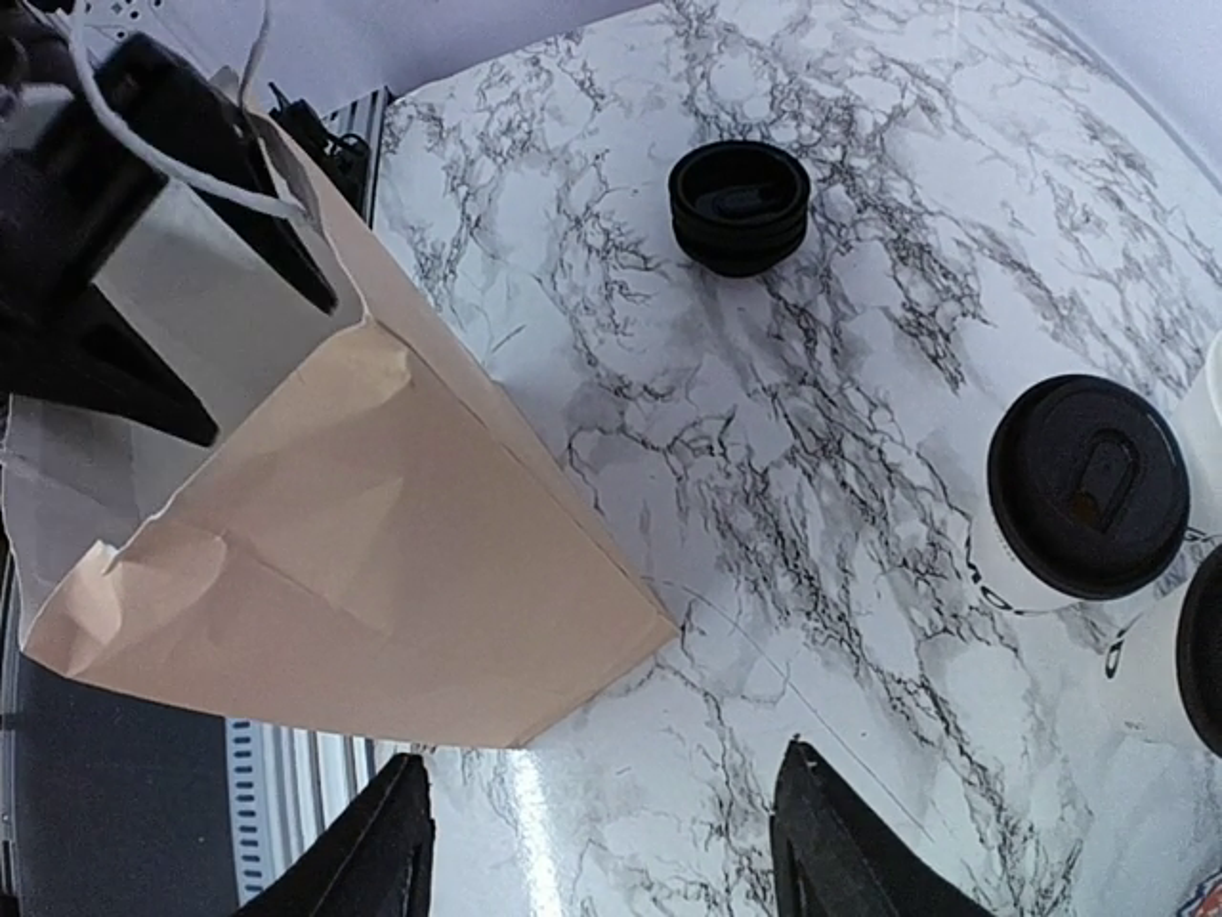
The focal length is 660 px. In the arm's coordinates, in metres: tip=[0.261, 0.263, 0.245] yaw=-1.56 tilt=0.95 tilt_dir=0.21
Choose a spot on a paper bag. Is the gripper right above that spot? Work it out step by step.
Paper bag: at (379, 564)
Spot straight below the gripper: (724, 766)
Gap right in the picture ~ -0.064 m
Gap up in the picture ~ 0.051 m
Picture right, in the arm's axes = (cos(yaw), sin(yaw)) = (cos(-1.56), sin(-1.56)) = (0.011, -1.000)
Picture up, in the arm's axes = (-sin(yaw), cos(yaw)) = (1.000, 0.011)
Move = gap right * picture right + gap up * picture up = -0.064 * (0.011, -1.000) + 0.051 * (1.000, 0.011) = (0.050, 0.065) m
Goal = tip + move = (0.261, 0.263) + (0.050, 0.065) = (0.311, 0.328) m
Distance to move = sqrt(0.050**2 + 0.065**2) = 0.082 m
Lined up (within 0.02 m)? 0.082 >= 0.02, so no
